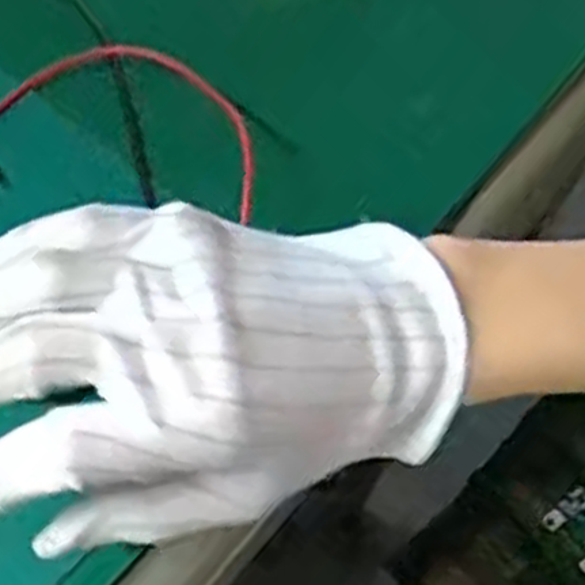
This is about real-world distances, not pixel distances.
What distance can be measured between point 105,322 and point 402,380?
9.4 cm

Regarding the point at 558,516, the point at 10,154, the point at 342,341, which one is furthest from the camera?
the point at 558,516

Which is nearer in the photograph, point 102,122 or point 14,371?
point 14,371

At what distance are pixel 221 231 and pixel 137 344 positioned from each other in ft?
0.17

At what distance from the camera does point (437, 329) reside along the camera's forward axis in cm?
33.2

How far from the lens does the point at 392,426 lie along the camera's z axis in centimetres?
33.0

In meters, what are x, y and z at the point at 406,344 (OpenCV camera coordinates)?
(0.035, 0.016, 0.329)

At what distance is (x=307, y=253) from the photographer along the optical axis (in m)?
0.34

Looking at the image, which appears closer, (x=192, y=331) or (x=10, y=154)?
(x=192, y=331)

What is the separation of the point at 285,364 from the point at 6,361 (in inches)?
3.19

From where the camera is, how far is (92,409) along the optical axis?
287mm

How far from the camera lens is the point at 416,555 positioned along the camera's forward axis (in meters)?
1.06

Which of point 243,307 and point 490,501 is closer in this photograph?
point 243,307

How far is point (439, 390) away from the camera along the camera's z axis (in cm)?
33.5

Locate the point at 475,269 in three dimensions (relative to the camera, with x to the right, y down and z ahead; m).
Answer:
(0.058, -0.007, 0.349)

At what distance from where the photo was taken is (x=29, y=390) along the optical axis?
287mm

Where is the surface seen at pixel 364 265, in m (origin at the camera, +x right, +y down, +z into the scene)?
(0.022, -0.008, 0.338)

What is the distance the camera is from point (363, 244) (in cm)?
34.2

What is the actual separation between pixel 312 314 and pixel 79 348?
0.07 meters

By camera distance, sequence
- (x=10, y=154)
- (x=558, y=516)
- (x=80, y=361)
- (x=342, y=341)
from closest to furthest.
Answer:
(x=80, y=361) → (x=342, y=341) → (x=10, y=154) → (x=558, y=516)

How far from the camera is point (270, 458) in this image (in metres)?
0.31

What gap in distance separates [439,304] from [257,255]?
59 millimetres

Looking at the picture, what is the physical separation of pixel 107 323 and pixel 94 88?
0.727ft
